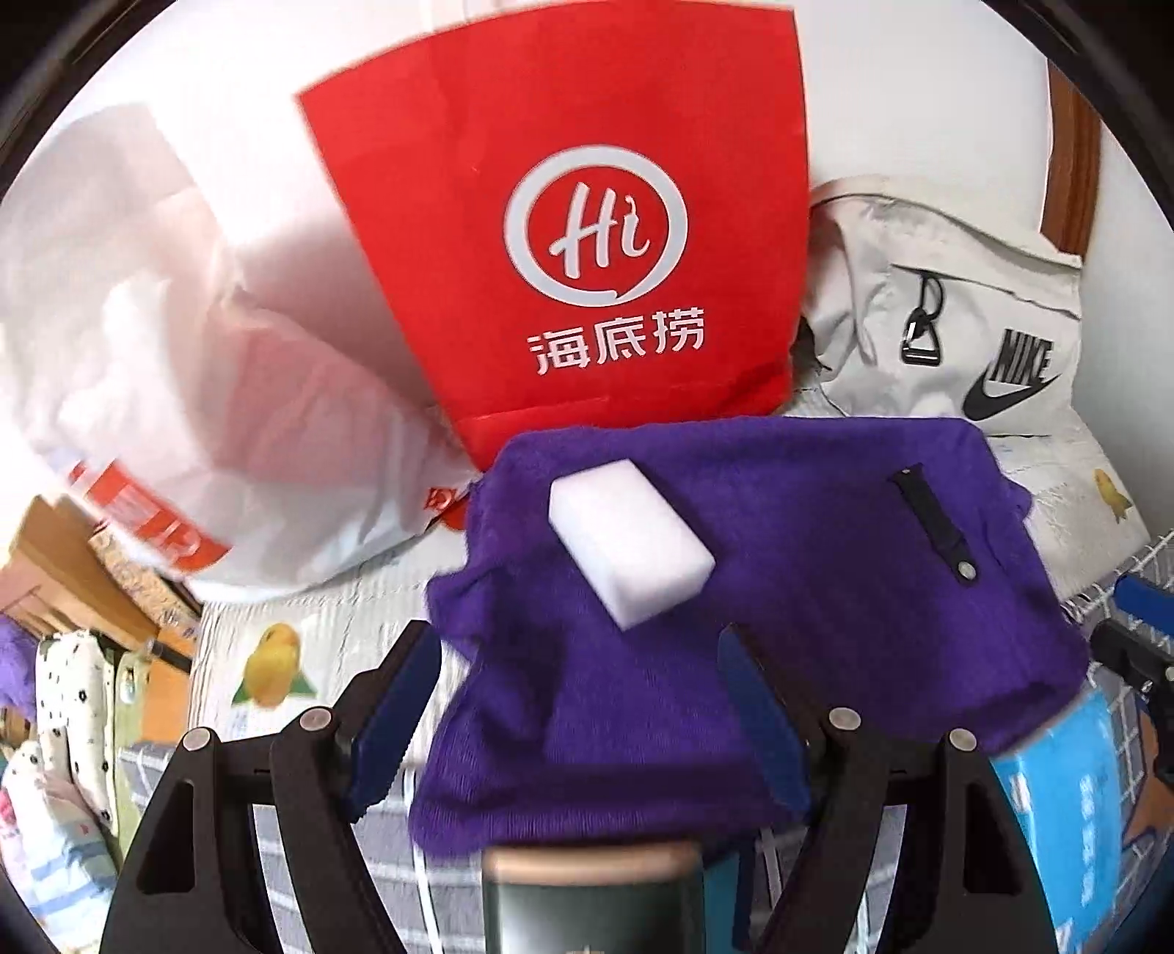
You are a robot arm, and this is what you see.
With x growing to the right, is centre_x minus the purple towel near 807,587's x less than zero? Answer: yes
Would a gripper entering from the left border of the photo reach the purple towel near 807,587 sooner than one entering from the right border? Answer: no
